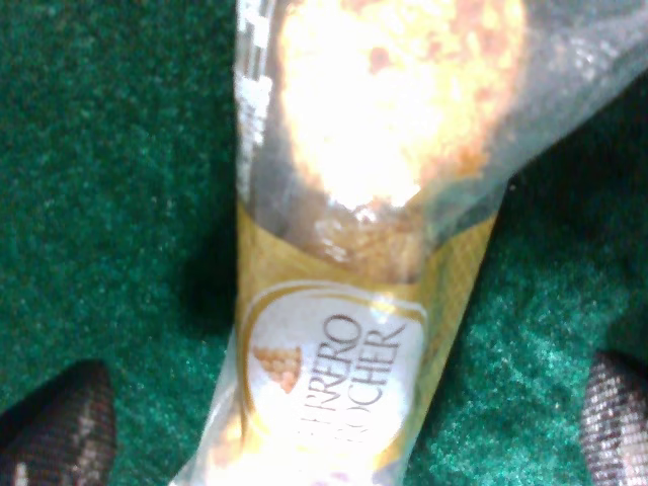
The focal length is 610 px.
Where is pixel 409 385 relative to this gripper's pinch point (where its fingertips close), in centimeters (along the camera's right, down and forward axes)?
(0.9, -0.9, -2.3)

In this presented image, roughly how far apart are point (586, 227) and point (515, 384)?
0.131 feet

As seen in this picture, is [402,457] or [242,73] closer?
[242,73]

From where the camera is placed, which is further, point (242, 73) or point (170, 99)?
point (170, 99)

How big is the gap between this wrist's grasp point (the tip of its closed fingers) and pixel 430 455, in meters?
0.039

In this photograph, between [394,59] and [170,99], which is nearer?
[394,59]

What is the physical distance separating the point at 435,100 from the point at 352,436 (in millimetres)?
56

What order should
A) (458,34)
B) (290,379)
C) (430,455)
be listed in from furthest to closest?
(430,455) > (290,379) > (458,34)

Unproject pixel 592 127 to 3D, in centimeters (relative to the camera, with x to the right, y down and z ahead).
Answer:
(4.3, -1.9, 9.8)

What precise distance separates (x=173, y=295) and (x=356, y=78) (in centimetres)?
8.0

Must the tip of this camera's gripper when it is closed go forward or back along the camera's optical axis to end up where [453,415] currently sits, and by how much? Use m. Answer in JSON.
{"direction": "forward", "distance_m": 0.019}

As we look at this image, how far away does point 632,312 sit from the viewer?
4.57 inches

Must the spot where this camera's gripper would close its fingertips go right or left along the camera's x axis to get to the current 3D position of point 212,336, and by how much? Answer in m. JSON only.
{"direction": "left", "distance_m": 0.030}

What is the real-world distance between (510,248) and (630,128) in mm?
28

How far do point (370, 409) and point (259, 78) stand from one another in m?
0.053

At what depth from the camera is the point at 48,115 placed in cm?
11.9

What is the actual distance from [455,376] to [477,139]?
70mm

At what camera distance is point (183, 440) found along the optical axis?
162 mm

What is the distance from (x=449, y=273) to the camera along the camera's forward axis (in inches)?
3.80

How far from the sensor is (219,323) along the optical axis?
13.8 centimetres

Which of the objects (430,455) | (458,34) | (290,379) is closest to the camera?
(458,34)

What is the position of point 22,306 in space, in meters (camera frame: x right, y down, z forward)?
(-0.071, 0.014, 0.147)

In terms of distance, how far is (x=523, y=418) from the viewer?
13.6cm

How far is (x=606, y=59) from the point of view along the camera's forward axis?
0.074 meters

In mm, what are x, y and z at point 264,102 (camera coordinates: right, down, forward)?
(-7, -19, 79)

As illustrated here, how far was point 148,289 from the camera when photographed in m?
0.137

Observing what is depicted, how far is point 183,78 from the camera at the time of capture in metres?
0.110
